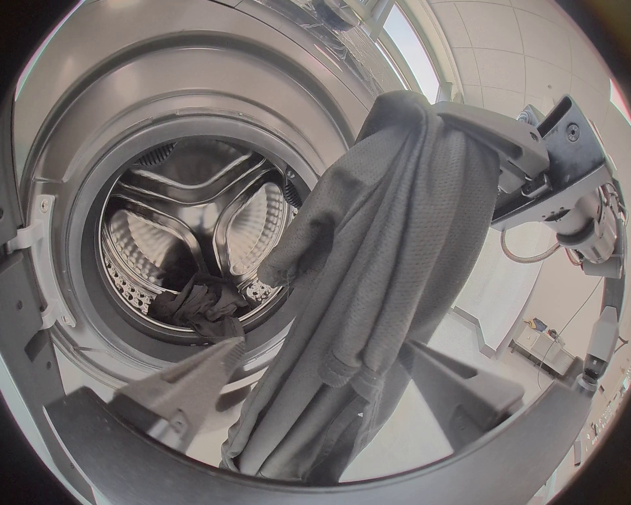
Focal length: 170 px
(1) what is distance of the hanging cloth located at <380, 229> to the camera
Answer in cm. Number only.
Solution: 6
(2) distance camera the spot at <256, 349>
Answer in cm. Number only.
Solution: 25
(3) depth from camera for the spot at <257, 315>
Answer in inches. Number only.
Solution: 12
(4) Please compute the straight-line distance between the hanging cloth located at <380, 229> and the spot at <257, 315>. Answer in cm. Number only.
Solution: 30
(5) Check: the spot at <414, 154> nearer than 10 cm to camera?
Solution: yes
